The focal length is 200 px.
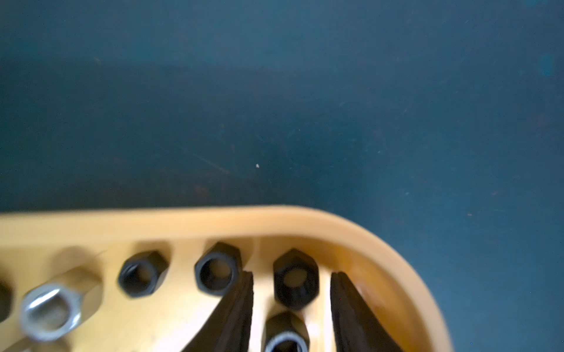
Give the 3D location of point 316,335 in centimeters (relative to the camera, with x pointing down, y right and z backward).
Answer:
(8.3, 1.7, -10.8)

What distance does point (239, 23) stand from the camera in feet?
0.367

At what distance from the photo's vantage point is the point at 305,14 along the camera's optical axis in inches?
4.56

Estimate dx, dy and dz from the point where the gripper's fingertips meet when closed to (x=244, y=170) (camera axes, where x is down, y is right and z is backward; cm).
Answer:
(-5.2, -2.4, -1.7)

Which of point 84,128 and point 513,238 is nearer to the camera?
point 84,128

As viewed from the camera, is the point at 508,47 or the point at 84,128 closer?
the point at 84,128

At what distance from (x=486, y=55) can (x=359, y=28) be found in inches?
3.45

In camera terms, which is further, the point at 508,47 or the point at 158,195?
the point at 508,47

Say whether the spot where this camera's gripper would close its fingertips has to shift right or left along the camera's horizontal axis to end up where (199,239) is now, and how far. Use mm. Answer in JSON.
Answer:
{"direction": "left", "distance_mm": 45}

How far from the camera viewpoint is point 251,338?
4.16 inches

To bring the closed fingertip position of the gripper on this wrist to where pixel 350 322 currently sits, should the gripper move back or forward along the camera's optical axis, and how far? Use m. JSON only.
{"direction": "back", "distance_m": 0.027}

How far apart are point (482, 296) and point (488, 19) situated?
0.169 metres

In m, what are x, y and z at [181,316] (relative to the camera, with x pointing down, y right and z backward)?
(0.071, -0.055, -0.104)

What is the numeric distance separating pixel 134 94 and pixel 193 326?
12.0 cm

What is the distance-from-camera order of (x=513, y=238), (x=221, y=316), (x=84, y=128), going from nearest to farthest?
(x=221, y=316) → (x=84, y=128) → (x=513, y=238)

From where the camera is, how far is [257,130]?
113mm

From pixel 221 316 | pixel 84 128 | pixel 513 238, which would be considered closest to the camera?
pixel 221 316

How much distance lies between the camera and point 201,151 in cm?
10.9

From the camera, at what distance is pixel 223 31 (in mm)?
111

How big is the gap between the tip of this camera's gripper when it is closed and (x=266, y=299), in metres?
0.020

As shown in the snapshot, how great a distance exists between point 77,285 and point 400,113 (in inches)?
7.46

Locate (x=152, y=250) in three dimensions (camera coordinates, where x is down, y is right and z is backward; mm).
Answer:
(37, -67, -101)

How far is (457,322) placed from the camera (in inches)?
4.96

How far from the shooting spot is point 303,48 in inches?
4.56

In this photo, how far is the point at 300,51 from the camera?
0.379 ft

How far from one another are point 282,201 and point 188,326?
7.9 centimetres

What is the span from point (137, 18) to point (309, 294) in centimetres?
16.3
